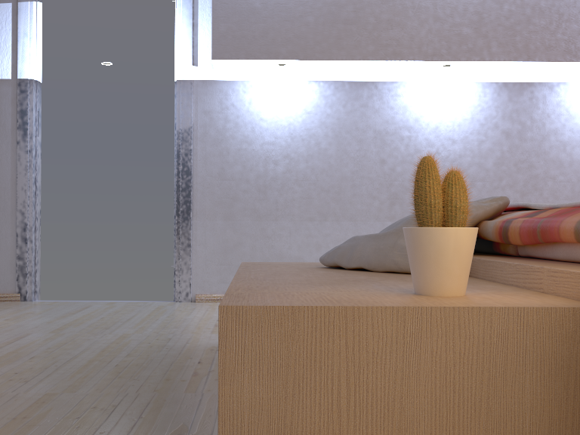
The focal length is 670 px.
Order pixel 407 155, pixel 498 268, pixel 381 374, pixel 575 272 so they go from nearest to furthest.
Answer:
pixel 381 374 → pixel 575 272 → pixel 498 268 → pixel 407 155

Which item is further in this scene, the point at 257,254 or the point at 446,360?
the point at 257,254

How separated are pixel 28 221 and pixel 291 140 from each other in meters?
1.62

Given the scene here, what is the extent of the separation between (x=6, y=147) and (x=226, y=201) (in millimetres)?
1335

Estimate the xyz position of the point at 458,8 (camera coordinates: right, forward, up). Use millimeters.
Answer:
(937, 3791, 1161)

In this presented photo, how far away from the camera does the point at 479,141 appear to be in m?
4.01

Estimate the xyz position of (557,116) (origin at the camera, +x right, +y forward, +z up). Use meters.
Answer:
(1.58, 4.03, 0.59)

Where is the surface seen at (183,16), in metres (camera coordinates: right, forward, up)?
(-0.62, 3.93, 1.18)

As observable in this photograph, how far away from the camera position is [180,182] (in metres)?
3.92

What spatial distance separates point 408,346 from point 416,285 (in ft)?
0.74

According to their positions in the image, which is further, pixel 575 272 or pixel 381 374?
pixel 575 272

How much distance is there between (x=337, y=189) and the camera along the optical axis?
13.0 feet

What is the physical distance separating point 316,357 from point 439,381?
206 millimetres

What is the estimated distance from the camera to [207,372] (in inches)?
78.6

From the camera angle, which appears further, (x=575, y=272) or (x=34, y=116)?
(x=34, y=116)

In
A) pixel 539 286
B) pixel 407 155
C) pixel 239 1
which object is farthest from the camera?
pixel 407 155

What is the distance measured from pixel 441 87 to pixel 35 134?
7.92 ft

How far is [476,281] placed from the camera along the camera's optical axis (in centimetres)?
168

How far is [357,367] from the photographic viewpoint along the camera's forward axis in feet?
3.63

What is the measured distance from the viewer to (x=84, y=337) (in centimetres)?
263

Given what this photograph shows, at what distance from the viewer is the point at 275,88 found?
3.96 m

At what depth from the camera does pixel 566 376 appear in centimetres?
112

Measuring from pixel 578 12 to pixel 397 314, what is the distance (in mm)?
3331
